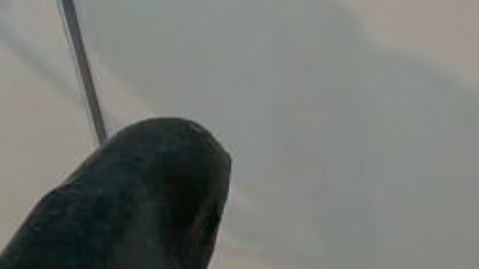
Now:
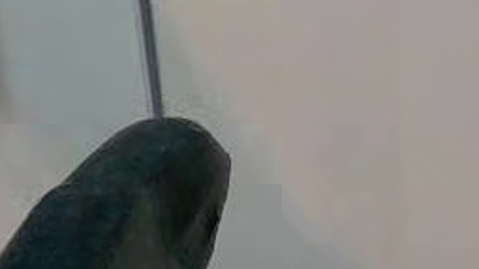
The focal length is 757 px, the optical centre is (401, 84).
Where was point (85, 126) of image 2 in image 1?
[16, 98]
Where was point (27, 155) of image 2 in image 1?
out of view
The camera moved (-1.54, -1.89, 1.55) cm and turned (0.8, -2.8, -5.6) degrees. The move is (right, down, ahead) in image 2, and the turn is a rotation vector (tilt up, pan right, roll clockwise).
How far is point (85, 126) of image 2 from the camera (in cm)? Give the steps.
Match in image 1: (16, 98)
Lens distortion: small
Corrected for the turn = (16, 98) rotated by (-0.8, 2.8, 5.6) degrees = (61, 73)
Parallax in y = 73 − 126 = -53 px
Pixels from centre = 73 − 84 = -11 px
Depth = (focal length × move down − pixels from centre × move ahead) ÷ parallax = (757 × (-1.89) − (-11) × 1.55) ÷ (-53) = (-1430.73 − (-17.05)) ÷ (-53) = -1413.68 ÷ (-53) = 26.7 cm
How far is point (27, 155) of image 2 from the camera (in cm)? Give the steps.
Match in image 1: out of view, so can't triangulate
Depth by eye ≈ 27.1 cm
